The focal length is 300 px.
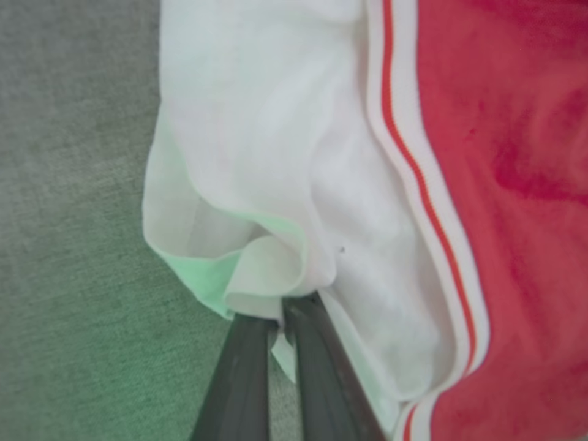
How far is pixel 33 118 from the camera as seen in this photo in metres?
0.094

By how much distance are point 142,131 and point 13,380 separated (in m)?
0.097

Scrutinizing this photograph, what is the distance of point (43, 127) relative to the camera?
0.311 feet

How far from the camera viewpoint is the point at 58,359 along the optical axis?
0.328ft

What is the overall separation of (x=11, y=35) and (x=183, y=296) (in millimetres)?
107

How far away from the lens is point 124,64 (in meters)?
0.099

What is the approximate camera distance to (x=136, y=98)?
100 millimetres

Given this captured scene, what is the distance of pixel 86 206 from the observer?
98 millimetres

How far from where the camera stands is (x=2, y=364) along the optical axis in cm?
9.7

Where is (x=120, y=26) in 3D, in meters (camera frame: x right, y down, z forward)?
(-0.060, -0.067, 0.098)

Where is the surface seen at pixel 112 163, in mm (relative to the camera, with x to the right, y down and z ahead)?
(-62, -19, 99)

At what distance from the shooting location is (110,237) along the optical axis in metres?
0.100

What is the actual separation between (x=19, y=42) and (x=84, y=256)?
76 millimetres

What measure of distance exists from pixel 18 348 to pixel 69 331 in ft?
0.061

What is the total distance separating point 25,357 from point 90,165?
0.070 m

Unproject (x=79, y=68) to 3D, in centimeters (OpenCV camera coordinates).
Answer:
(-7.3, -5.2, 9.6)

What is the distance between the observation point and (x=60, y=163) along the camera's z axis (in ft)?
0.315
